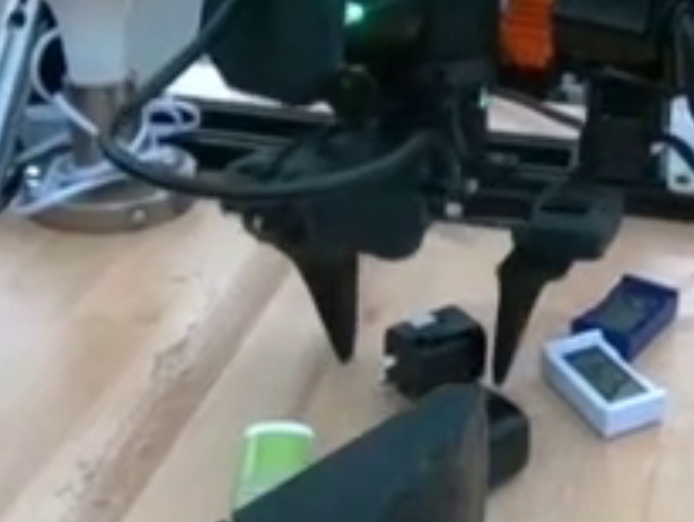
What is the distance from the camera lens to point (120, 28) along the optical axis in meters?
0.67

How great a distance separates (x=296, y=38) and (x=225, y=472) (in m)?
0.19

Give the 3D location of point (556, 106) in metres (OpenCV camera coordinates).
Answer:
(0.155, -0.114, 0.802)

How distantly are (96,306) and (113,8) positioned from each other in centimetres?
17.0

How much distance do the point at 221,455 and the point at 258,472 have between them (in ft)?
0.18

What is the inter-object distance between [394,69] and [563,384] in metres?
0.18

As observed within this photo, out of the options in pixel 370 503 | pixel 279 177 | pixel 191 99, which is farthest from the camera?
pixel 191 99

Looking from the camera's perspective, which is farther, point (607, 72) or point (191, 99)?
point (191, 99)

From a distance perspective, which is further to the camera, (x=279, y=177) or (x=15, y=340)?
(x=15, y=340)

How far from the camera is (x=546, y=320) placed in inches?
23.27

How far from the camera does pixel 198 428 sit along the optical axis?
20.55 inches

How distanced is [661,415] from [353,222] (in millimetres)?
173

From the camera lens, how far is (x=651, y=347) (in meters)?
0.56

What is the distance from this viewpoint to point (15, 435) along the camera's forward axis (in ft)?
1.72

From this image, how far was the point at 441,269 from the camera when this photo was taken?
25.30 inches

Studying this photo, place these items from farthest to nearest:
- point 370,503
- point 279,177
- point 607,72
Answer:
point 607,72, point 279,177, point 370,503

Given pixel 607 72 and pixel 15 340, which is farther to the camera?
pixel 607 72

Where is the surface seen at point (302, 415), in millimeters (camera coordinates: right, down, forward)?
(-17, 71, 528)

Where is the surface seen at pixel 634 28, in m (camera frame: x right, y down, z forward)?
(0.163, -0.133, 0.608)

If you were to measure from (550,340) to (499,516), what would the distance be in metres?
0.14

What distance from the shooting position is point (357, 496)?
0.08 meters

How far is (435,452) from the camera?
0.09 m

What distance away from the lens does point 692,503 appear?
1.493ft
